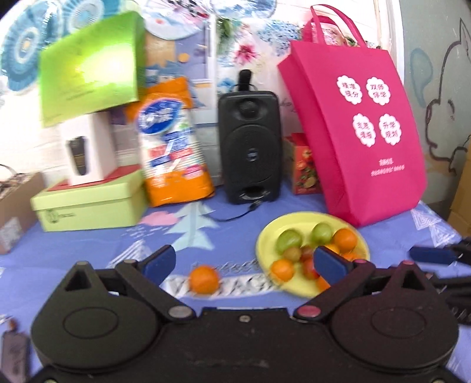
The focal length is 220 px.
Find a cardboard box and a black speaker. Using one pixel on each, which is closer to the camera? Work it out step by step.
Cardboard box: at (300, 173), depth ≈ 47.2 cm
Black speaker: at (249, 124), depth ≈ 40.4 cm
Depths: 40.4 < 47.2
Closer: black speaker
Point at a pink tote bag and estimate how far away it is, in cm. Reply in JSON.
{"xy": [349, 96], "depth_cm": 39.9}
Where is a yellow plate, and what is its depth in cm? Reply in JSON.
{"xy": [303, 221], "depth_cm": 40.3}
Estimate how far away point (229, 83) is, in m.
0.471
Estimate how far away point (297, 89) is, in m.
0.421
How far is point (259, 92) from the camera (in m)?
0.388
